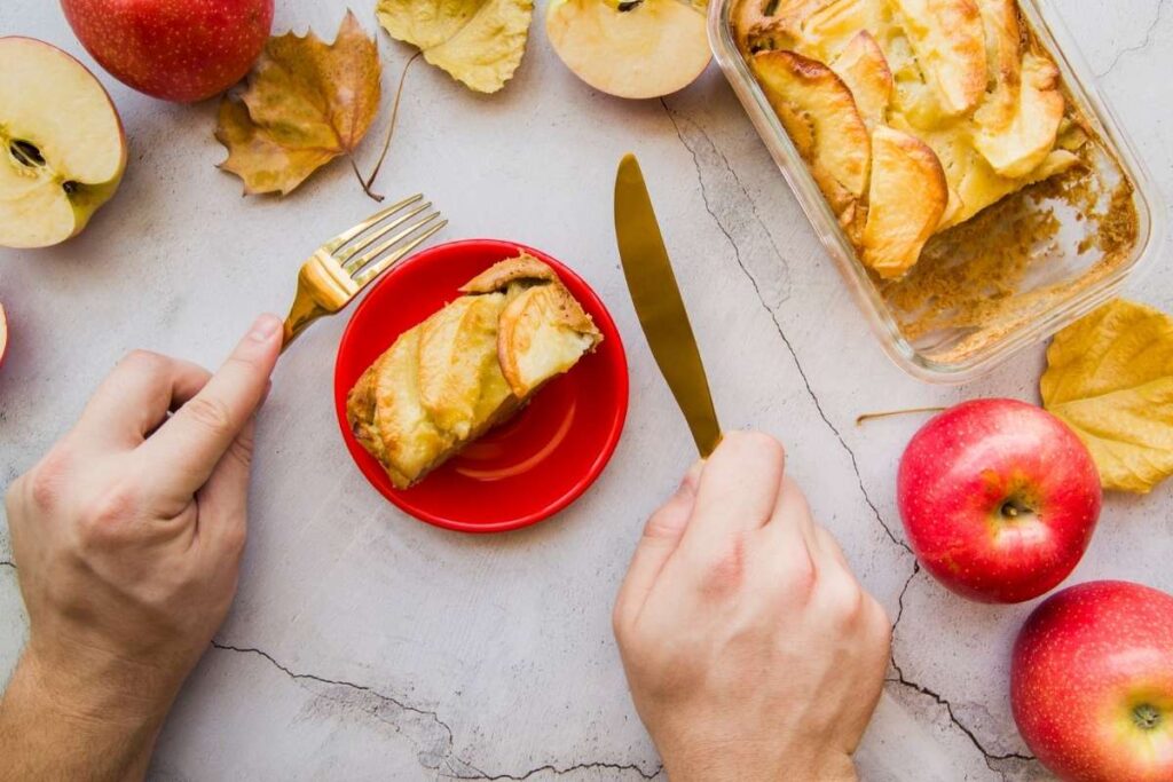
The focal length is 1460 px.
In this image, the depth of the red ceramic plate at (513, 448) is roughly sixty centimetres.
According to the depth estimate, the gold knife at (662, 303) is fifty-six centimetres from the camera.
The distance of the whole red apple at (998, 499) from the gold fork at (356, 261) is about twenty-seven centimetres.
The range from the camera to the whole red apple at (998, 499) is fifty-six centimetres.
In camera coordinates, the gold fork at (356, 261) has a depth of fifty-eight centimetres.
